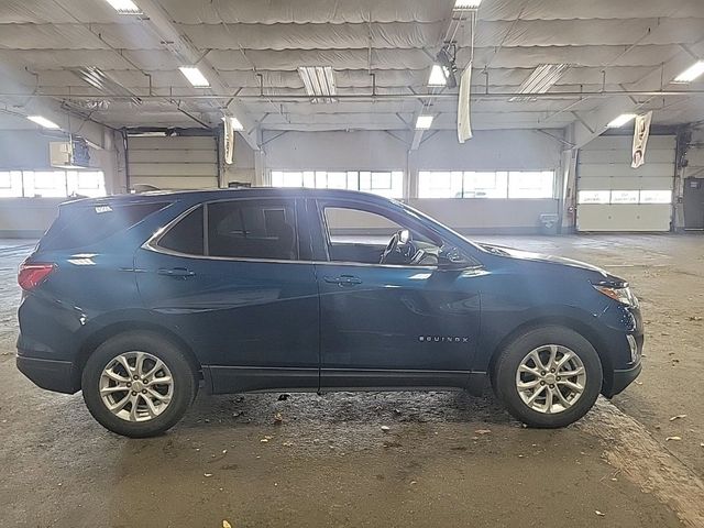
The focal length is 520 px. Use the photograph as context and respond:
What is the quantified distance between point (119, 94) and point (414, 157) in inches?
439

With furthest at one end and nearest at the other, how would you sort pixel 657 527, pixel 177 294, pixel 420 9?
pixel 420 9 → pixel 177 294 → pixel 657 527

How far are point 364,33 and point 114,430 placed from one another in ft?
28.6

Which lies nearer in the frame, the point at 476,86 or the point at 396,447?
the point at 396,447

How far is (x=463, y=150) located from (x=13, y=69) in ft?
50.6

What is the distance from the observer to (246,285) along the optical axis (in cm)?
304

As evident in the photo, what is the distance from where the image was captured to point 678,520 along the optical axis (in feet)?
7.58

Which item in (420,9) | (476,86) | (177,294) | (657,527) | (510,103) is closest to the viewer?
(657,527)

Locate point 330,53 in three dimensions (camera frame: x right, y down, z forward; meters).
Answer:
(-0.46, -4.49, 11.04)

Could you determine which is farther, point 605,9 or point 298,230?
point 605,9

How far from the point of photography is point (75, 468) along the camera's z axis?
280cm

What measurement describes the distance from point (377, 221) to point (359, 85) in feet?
23.9

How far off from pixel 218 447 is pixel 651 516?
2.24 meters

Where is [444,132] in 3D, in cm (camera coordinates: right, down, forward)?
(379, -536, 2112)

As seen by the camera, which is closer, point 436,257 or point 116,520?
point 116,520

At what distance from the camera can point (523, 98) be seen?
14.6 meters

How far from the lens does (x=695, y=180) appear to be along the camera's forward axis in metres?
21.9

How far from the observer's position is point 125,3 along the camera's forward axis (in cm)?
801

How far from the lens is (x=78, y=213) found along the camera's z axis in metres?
3.21

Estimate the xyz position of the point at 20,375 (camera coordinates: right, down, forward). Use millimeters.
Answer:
(-2773, 933, 4328)

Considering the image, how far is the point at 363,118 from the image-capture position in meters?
19.0

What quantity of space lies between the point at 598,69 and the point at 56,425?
14.0m

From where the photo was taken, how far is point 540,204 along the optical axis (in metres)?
21.6
